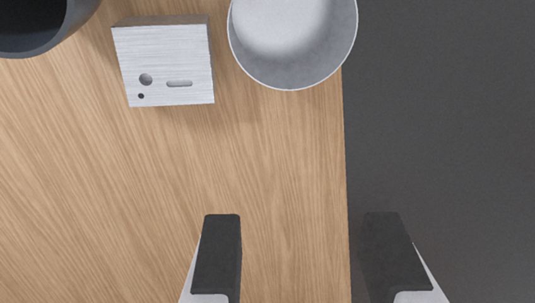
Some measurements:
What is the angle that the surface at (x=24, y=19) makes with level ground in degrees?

about 85°

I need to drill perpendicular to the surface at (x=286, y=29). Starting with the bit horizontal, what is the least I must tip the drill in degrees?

about 90°

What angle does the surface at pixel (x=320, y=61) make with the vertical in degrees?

about 3°

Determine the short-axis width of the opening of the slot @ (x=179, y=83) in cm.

about 0.7 cm

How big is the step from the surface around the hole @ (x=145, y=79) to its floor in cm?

about 1.1 cm

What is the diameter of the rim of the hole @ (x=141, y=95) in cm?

about 0.6 cm

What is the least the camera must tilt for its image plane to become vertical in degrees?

about 58°

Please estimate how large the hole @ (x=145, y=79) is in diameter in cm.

about 1.3 cm

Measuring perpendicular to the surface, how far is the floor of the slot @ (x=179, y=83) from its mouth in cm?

about 0.5 cm

